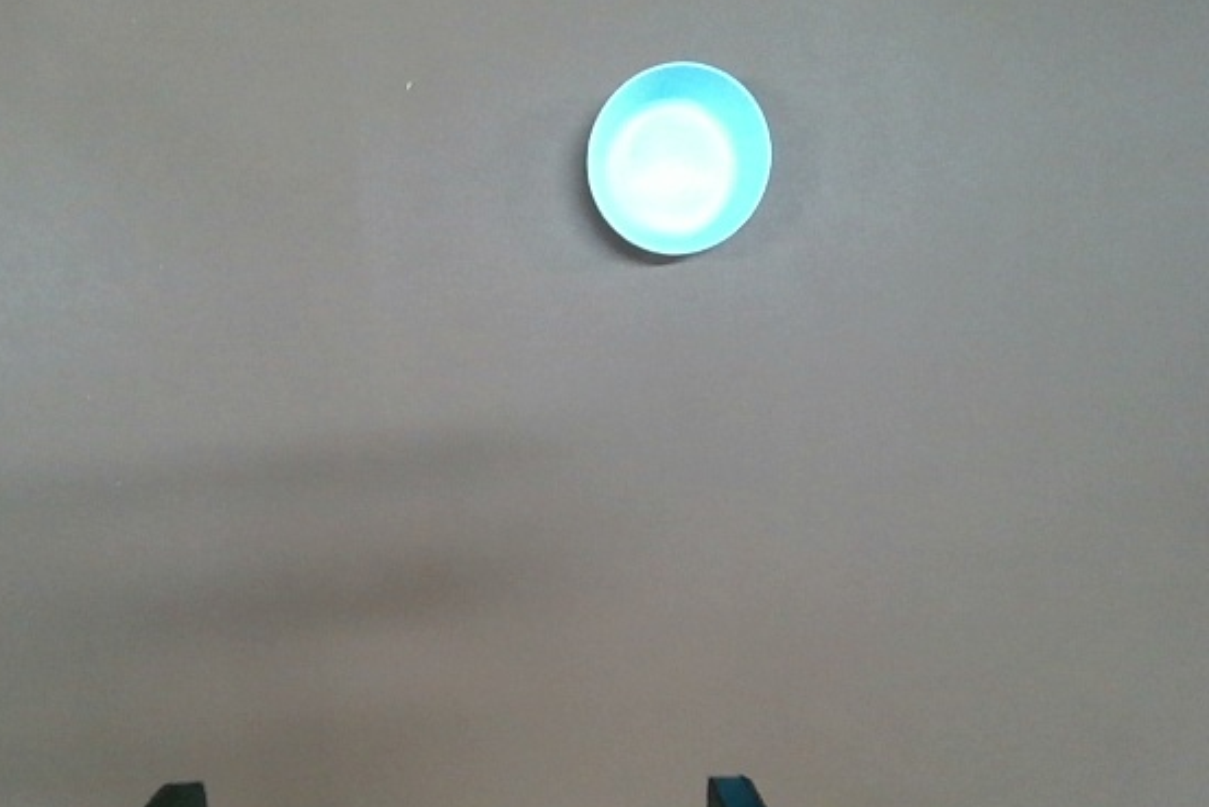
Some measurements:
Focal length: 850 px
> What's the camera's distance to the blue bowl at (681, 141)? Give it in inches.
Close to 23.0 inches.
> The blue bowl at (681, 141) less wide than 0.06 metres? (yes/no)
No.
